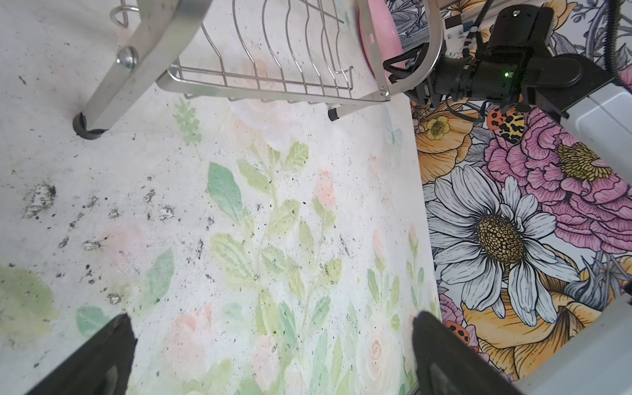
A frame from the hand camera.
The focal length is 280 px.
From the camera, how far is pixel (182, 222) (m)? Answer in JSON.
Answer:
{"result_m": 0.197}
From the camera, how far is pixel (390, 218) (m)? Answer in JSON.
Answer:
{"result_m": 0.537}
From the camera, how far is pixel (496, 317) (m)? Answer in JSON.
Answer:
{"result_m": 0.734}
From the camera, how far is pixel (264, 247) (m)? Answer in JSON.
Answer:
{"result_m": 0.264}
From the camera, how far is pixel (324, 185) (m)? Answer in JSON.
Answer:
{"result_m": 0.367}
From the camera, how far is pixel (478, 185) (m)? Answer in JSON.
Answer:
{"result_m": 0.763}
